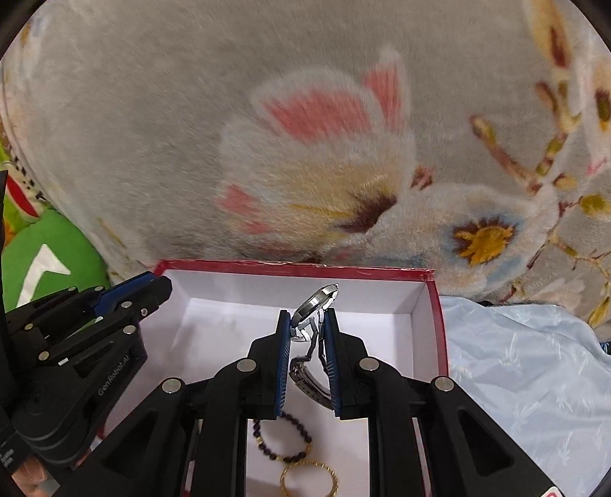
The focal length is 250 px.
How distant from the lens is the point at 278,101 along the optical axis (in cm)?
14.0

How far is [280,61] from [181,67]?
2.92 inches

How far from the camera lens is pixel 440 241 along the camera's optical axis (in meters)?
0.21

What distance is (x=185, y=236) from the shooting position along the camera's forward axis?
0.28 meters

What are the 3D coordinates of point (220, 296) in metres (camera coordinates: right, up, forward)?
(-0.117, -0.065, 0.318)

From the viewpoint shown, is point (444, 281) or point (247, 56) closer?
point (247, 56)

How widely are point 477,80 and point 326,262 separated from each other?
22.0 centimetres

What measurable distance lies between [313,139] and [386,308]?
20.5 centimetres

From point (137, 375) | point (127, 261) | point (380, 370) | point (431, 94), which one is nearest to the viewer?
point (380, 370)

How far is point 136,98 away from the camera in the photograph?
0.14 m

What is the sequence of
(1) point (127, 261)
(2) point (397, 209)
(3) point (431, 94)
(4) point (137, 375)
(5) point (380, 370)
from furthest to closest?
(1) point (127, 261)
(4) point (137, 375)
(2) point (397, 209)
(3) point (431, 94)
(5) point (380, 370)

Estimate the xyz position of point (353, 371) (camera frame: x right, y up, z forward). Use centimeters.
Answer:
(1.6, -4.0, 7.3)

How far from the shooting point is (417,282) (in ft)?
0.74

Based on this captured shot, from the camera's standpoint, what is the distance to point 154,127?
0.540 ft

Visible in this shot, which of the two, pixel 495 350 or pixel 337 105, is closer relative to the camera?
pixel 337 105

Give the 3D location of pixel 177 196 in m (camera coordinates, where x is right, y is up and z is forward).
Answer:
(-0.131, 0.054, 0.225)

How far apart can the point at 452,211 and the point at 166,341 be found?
1.201 ft

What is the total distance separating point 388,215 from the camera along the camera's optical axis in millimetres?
200

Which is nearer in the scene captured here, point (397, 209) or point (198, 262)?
point (397, 209)

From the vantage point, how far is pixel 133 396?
0.663 ft

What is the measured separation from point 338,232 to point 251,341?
17.4cm

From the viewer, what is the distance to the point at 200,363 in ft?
0.89

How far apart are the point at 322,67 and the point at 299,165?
76 mm
